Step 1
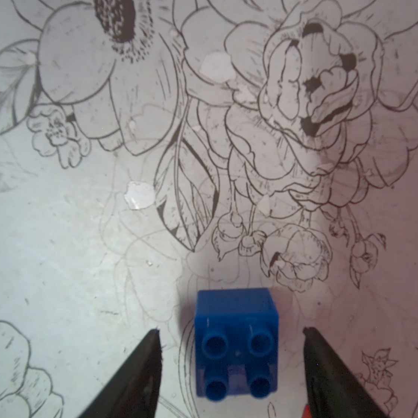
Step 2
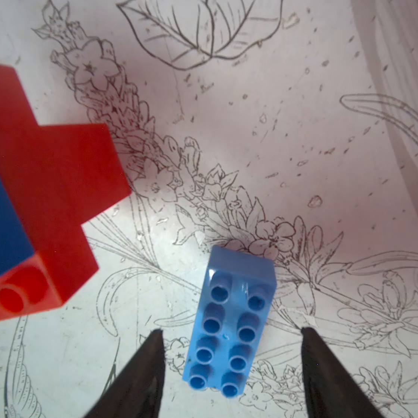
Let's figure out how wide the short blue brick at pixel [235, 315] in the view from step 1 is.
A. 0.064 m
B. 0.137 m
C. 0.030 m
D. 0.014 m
C
